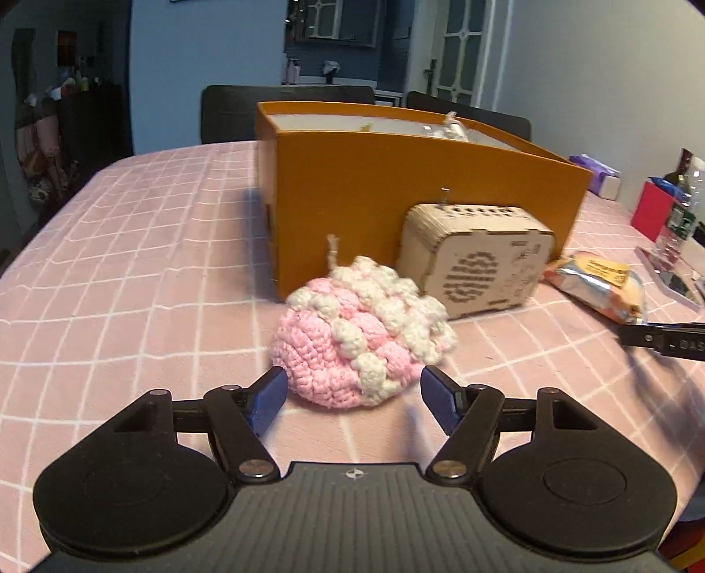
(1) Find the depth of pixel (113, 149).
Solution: 88.8 inches
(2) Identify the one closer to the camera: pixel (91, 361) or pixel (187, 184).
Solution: Pixel (91, 361)
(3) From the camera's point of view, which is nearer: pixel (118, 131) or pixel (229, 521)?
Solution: Pixel (229, 521)
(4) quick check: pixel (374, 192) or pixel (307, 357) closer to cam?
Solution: Pixel (307, 357)
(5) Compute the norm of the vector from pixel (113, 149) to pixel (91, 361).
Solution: 130.3 inches
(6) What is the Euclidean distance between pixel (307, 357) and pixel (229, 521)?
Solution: 4.5 inches
